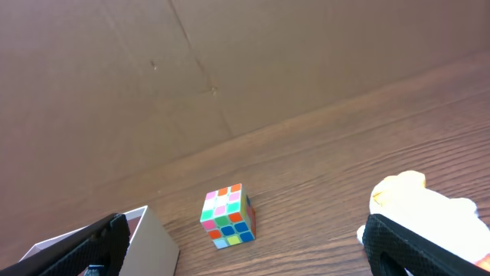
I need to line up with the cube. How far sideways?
0.7 in to the left
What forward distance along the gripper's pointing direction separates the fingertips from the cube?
around 6.8 in
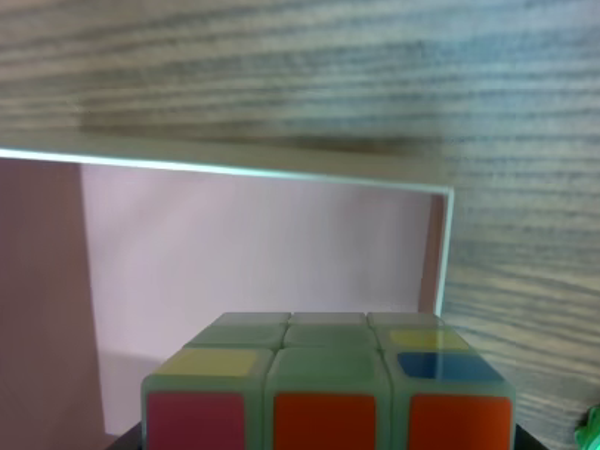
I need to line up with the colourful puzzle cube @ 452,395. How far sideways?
0.7 in to the right
